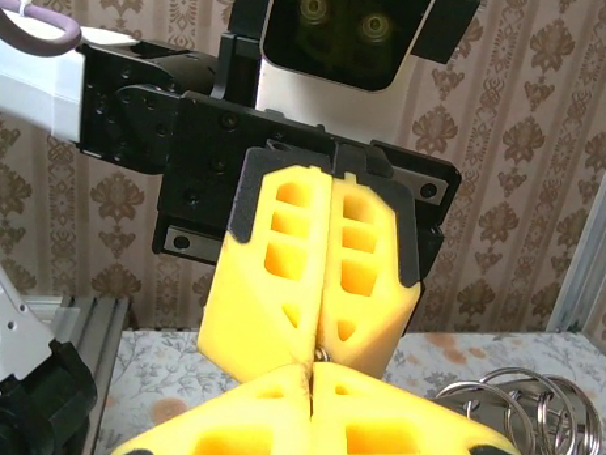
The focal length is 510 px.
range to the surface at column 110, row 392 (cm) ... 58
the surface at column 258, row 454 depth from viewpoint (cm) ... 7
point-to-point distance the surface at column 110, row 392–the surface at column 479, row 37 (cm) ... 63
